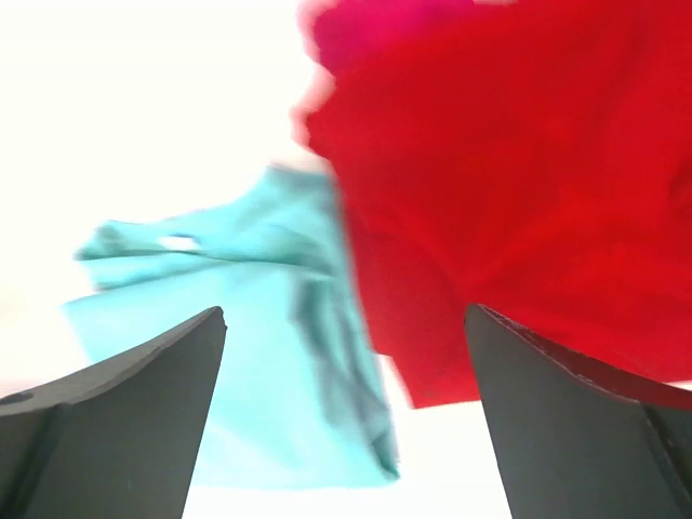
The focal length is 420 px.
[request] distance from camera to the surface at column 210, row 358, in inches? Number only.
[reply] 5.3
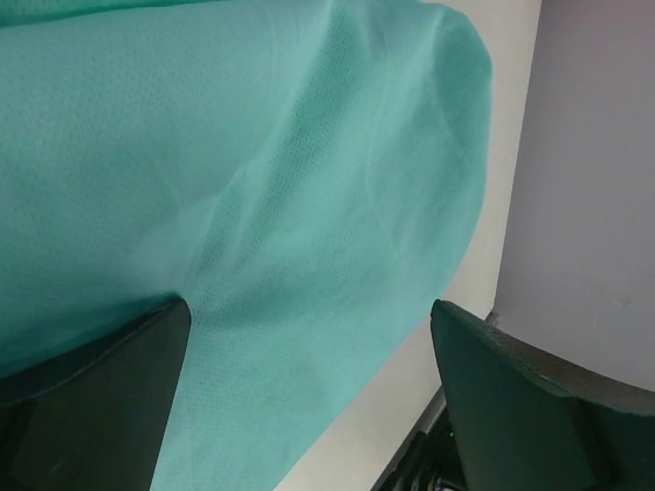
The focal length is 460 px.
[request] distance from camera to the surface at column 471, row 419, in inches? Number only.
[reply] 4.4
